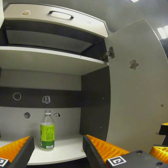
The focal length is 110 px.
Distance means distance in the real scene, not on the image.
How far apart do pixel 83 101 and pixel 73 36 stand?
1.408 feet

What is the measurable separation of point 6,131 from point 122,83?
63.9cm

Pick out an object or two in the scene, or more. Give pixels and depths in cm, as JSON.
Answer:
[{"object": "bottle", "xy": [47, 131], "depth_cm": 35.4}, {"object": "cabinet", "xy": [46, 59], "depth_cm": 38.9}]

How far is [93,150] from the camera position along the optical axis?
101 mm

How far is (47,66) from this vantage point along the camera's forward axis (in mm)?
477

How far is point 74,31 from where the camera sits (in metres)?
0.43

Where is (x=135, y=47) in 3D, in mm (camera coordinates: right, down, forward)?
(200, -153, 334)

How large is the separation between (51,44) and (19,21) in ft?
0.90

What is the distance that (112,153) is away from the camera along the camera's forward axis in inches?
3.56

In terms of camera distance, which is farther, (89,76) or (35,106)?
(89,76)

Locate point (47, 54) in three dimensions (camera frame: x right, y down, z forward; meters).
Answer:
(-0.125, -0.123, 0.341)

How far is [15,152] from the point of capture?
7.4 centimetres

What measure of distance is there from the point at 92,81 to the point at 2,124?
1.908 ft

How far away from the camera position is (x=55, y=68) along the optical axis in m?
0.51

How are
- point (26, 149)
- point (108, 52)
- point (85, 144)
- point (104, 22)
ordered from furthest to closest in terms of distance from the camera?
point (104, 22) > point (108, 52) > point (85, 144) > point (26, 149)

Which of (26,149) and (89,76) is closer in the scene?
(26,149)

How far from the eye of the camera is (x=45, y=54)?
1.113ft

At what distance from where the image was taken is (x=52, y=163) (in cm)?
27.1
